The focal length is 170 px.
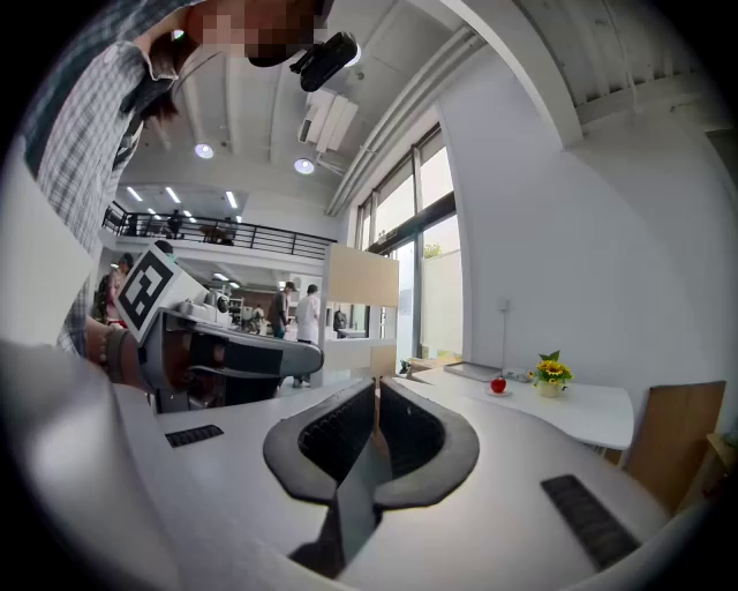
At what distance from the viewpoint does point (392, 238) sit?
3.214 meters

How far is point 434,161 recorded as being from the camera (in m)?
2.538

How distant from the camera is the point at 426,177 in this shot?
2.711m

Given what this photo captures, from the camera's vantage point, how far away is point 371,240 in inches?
164.17

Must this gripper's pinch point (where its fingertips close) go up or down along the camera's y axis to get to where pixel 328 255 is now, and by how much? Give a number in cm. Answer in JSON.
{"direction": "up", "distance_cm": 45.6}

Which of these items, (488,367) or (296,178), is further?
(296,178)

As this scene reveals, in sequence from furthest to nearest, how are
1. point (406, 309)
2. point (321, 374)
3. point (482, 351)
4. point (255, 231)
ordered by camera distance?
point (255, 231) > point (406, 309) > point (321, 374) > point (482, 351)

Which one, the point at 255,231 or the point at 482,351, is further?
the point at 255,231

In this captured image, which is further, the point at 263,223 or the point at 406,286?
the point at 263,223

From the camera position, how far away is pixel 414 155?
9.591 feet

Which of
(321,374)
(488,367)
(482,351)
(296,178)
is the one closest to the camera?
(488,367)

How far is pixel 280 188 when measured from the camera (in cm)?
472.6

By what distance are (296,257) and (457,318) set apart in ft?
13.986

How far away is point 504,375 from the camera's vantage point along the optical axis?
87.9cm

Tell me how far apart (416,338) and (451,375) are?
136.4cm

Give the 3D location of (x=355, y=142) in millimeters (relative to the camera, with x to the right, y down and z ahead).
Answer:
(-522, -3797, 3628)

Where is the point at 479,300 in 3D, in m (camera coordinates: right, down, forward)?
(0.899, 0.083, 1.389)

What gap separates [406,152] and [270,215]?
4.177 m

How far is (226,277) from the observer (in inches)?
179.71

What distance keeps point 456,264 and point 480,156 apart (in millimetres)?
1271

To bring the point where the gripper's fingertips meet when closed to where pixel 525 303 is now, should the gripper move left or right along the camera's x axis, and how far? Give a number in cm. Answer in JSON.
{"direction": "right", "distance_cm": 109.6}

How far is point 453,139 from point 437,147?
98.1 cm

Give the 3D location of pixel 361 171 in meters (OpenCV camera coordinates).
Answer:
(-0.387, -3.169, 4.060)

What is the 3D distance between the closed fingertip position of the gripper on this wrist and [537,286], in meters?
1.437

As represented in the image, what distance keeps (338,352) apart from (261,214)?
5007mm

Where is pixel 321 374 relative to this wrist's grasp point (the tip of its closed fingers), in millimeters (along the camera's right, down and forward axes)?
(-584, 844, 1613)

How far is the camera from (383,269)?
223.6 centimetres
